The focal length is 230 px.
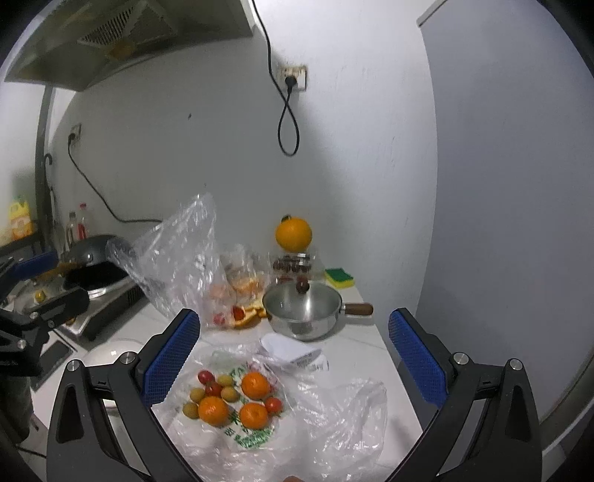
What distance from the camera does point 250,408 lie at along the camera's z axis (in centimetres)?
24.2

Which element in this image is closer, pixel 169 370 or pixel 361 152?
pixel 169 370

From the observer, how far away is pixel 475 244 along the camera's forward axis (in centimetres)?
32.8

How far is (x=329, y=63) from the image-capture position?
555 millimetres

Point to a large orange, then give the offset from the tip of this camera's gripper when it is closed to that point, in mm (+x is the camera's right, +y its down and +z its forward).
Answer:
[293,234], offset (-1, -57, 440)

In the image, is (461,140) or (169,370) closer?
(169,370)

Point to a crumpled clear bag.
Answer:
[182, 260]

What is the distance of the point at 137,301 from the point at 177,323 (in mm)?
595

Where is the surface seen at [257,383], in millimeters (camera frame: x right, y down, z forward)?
(-52, 206, 285)

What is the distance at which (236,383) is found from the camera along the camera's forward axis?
31.5 cm

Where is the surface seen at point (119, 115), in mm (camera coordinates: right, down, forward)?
(-676, -494, 590)

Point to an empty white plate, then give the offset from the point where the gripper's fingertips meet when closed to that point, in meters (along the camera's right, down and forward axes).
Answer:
[111, 352], offset (-0.361, 0.182, 0.176)

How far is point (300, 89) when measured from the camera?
22.93 inches

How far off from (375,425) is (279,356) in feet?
0.582

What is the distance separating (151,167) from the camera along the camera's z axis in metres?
0.651

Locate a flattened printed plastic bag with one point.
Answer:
(253, 438)

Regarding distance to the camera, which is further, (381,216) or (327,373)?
(381,216)

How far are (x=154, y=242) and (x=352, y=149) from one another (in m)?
0.585

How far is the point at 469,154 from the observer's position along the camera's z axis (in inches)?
12.63

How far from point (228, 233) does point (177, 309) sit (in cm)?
33.1

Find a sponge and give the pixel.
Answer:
(339, 278)

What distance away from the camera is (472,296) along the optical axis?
32.7 centimetres

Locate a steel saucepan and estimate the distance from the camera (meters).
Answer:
(303,312), 0.493 meters
